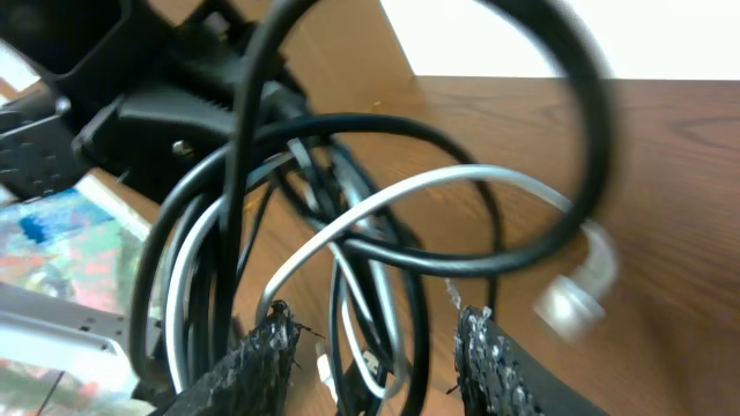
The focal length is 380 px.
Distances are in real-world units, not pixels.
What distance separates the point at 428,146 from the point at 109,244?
30.16 inches

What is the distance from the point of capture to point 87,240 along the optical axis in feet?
2.781

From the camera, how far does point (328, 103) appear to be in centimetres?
101.2

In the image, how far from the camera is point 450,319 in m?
0.448

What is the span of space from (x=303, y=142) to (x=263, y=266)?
665mm

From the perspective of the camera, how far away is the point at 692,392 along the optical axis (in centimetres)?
29.1

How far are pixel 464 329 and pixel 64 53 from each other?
17.2 centimetres

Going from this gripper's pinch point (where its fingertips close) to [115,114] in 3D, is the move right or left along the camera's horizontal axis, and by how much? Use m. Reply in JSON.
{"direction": "left", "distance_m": 0.104}

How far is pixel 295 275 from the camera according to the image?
2.205 feet

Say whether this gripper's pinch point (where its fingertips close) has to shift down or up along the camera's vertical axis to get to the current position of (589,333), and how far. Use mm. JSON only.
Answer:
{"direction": "down", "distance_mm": 88}

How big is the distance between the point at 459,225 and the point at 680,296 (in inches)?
10.49

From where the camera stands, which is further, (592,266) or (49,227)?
(49,227)

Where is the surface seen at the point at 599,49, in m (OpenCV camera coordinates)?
(0.378, -0.254, 0.602)

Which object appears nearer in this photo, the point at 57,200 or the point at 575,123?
the point at 575,123

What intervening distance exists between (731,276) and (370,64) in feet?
2.913

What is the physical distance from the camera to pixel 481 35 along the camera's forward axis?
0.793 meters

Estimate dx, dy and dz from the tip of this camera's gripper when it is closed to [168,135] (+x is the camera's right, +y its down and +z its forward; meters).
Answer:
(-0.081, -0.064, 0.058)

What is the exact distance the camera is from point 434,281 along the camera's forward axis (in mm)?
502

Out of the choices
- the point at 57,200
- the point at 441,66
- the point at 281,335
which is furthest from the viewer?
the point at 441,66

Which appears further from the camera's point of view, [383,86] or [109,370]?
[383,86]

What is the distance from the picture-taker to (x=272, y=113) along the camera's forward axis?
133 millimetres

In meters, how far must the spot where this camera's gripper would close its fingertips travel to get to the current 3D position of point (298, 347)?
0.487

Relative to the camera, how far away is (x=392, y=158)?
0.799m

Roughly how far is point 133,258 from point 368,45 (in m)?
0.806

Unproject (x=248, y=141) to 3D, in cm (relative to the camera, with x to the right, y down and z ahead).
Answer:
(-3.4, -1.8, 10.7)

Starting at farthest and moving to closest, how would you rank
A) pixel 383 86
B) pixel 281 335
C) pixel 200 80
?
pixel 383 86, pixel 200 80, pixel 281 335

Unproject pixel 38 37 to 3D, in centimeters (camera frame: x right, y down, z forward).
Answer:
(-11.8, -6.1, 13.4)
